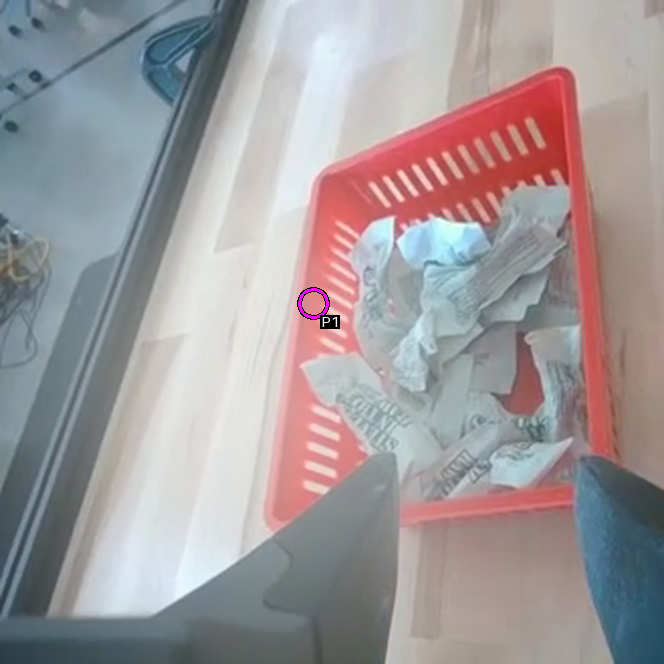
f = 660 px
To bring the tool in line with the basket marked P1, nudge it left.
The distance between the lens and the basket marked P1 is 24.8 centimetres.
